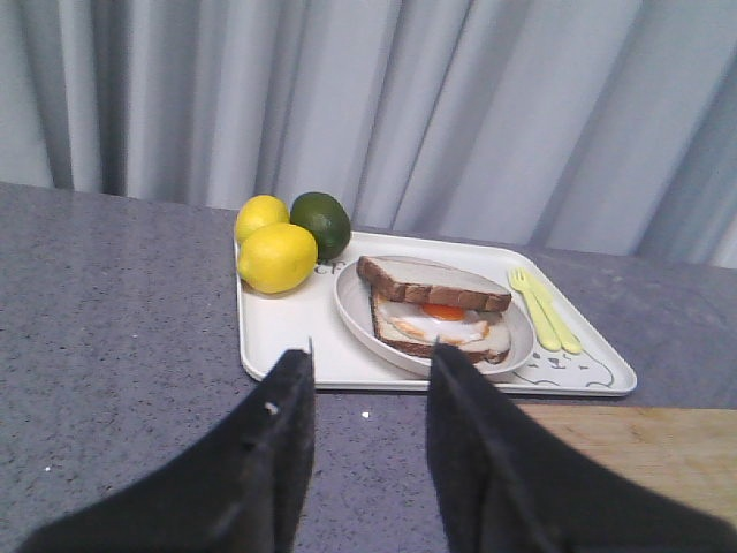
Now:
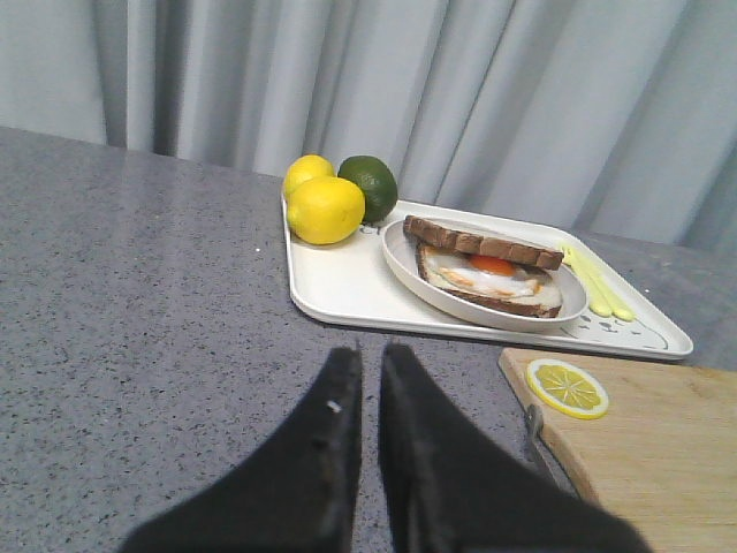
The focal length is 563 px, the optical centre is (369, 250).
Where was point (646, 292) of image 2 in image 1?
[596, 316]
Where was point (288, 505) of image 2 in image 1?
on the gripper
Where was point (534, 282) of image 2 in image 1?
[484, 324]
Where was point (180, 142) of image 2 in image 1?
[129, 177]
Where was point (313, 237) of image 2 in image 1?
[266, 288]
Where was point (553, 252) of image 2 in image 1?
[501, 295]
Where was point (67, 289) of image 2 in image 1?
[12, 374]
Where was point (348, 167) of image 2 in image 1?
[301, 205]
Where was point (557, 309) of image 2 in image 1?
[506, 352]
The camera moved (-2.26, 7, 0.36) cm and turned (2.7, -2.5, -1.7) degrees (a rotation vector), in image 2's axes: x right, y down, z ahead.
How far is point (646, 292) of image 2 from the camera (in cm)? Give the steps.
Match in image 1: (596, 316)
Lens distortion: small
With the camera's turn undone = (596, 316) rotated by (-2.7, 2.5, 1.7) degrees = (624, 352)
Disparity in y = 352 - 292 = 60 px
Pixels from centre = 352 - 250 = 102 px
Depth = (focal length · move down - pixels from centre · move ahead) / disparity = (563 · 7 - 102 · 0.36) / 60 = (3941 - 36.72) / 60 = 3904.28 / 60 = 65.1 cm
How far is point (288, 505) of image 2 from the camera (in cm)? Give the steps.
Match in image 1: it moves with the camera, so can't triangulate
Depth by eye ≈ 6.5 cm
